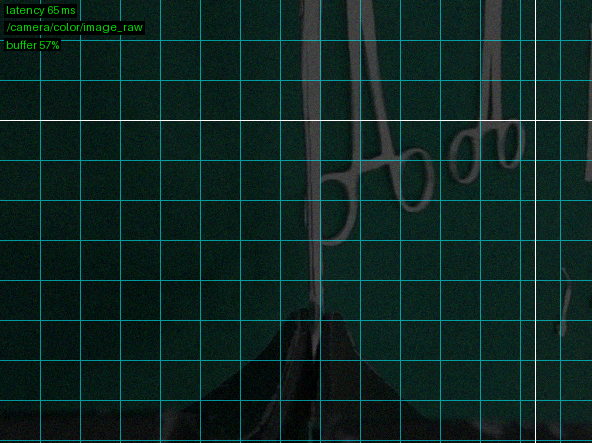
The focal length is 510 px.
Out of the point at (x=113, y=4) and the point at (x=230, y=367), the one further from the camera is the point at (x=230, y=367).
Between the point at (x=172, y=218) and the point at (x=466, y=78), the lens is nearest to the point at (x=172, y=218).
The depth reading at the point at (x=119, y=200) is 15.5 centimeters.
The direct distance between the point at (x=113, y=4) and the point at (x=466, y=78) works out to 15.3 centimeters.
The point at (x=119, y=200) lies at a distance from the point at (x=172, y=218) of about 1.7 centimeters.
